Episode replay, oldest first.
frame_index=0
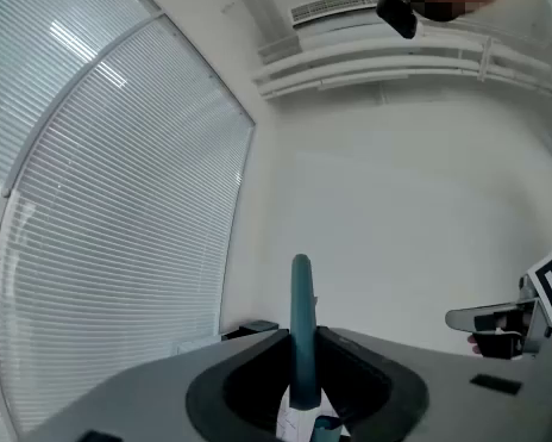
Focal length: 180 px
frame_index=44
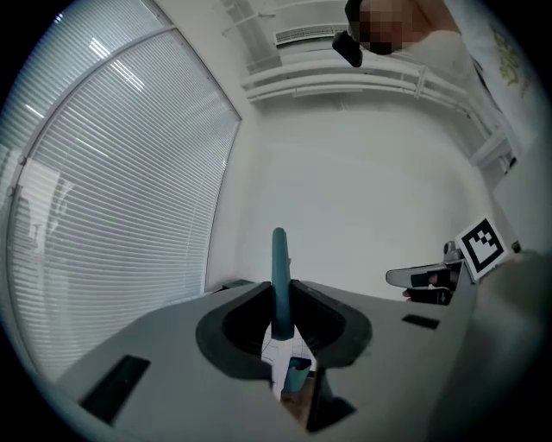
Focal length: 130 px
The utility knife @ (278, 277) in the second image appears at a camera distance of 0.104 m.
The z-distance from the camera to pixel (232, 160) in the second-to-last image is 1.216 m.
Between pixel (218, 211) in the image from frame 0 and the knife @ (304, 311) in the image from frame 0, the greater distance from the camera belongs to pixel (218, 211) in the image from frame 0.
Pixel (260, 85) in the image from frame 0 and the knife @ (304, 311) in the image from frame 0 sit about 1.882 m from each other.
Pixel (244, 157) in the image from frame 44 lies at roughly 1.184 m from the camera.
